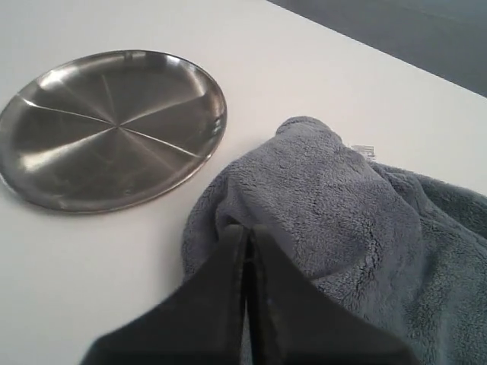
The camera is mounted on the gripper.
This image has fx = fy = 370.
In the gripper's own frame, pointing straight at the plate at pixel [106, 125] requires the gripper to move down.
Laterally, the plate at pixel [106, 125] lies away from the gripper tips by 162 millimetres left.
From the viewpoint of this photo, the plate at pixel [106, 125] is 455 millimetres away.
